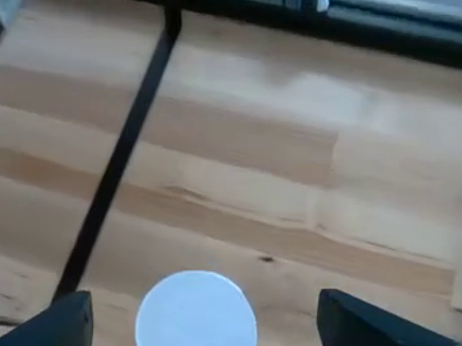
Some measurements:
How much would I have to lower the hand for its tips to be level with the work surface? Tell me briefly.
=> I'd estimate 11.7cm.
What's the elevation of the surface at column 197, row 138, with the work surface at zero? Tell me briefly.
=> Its height is 0.0cm.
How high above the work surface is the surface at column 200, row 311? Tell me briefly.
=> It's 6.8cm up.
